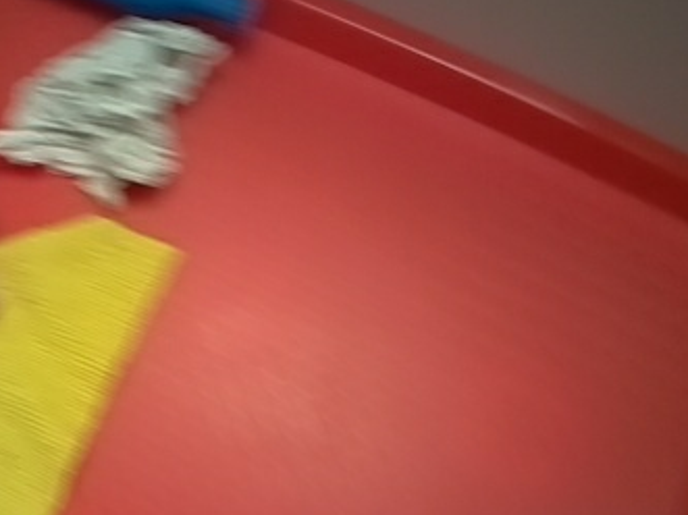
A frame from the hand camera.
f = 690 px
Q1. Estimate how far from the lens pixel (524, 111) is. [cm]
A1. 30.7 centimetres

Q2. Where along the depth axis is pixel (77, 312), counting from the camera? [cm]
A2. 25.0 centimetres

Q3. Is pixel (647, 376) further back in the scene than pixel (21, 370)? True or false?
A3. true

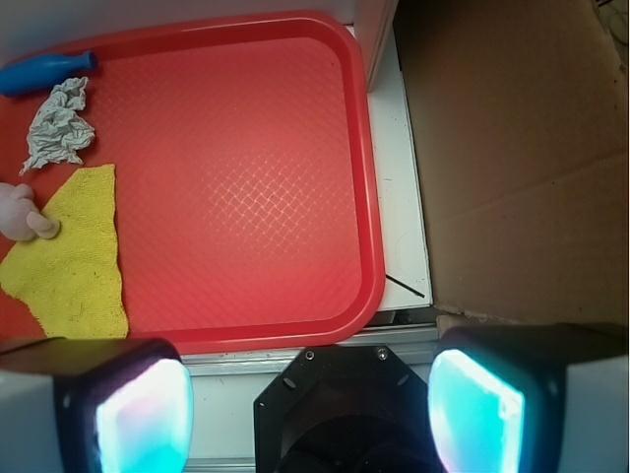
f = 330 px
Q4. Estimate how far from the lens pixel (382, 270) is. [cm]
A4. 27.3 centimetres

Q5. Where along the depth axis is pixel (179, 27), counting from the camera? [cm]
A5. 29.4 centimetres

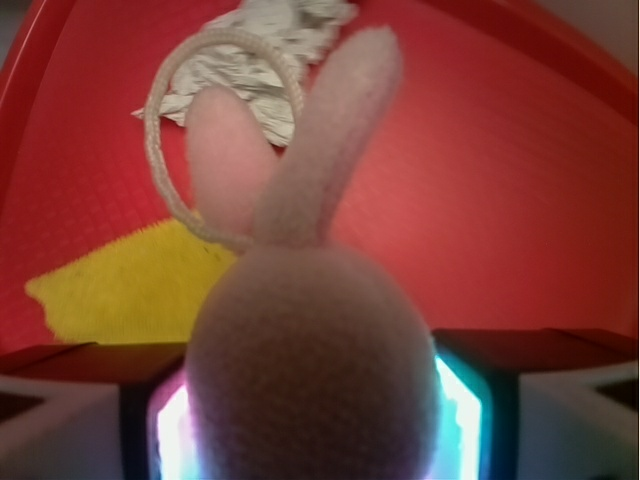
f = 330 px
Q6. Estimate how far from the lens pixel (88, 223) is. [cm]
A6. 16.9 centimetres

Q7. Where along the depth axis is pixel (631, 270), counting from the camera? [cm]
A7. 18.2 centimetres

